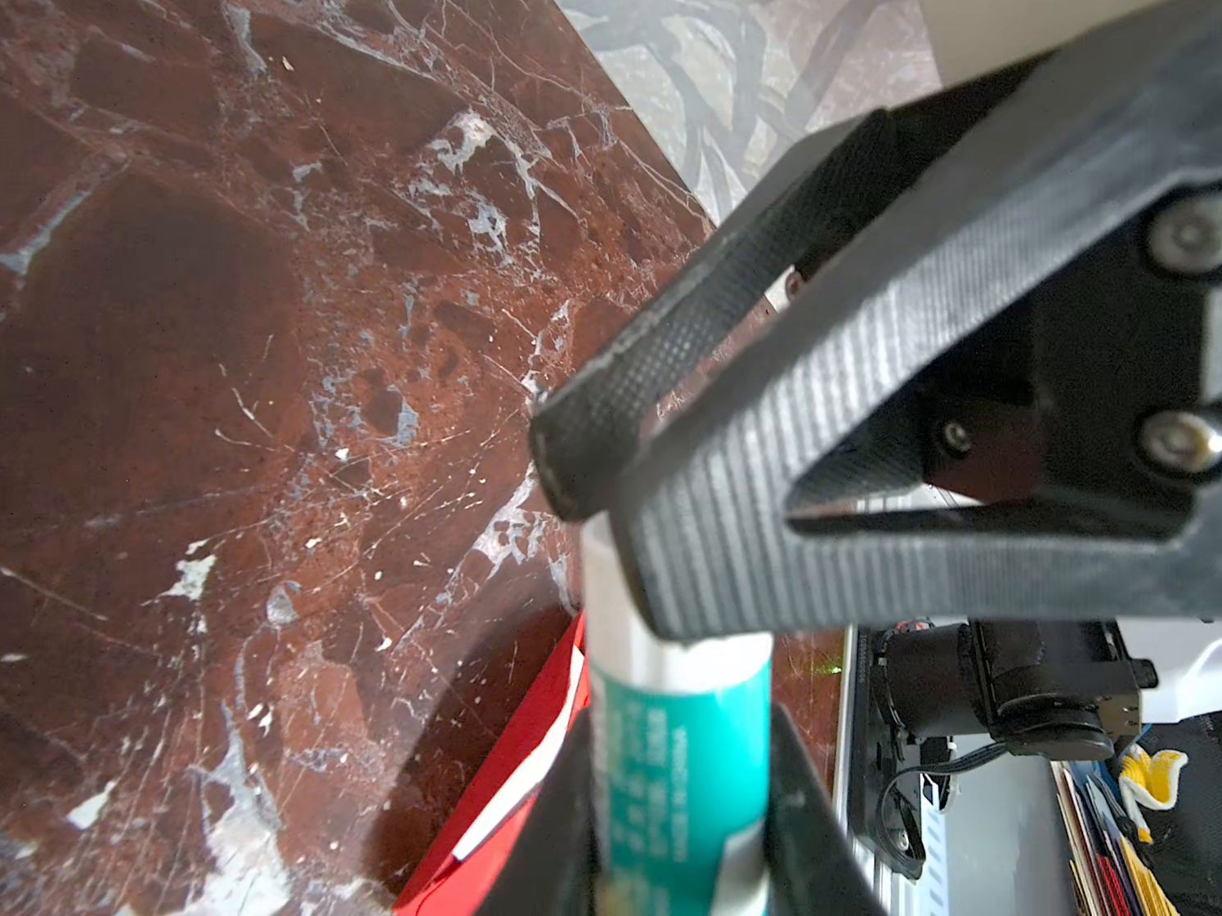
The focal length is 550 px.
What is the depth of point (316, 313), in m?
0.201
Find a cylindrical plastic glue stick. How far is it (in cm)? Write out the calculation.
Location: (673, 781)
Endpoints: (592, 718), (769, 711)
Size in pixels = sqrt((769 - 592)^2 + (718 - 711)^2) = 177 px
True size ≈ 2.0 cm
Depth = focal length * true size / size in pixels = 550 * 2.0 / 177 = 6.2 cm
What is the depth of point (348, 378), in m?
0.202
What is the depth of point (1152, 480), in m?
0.065
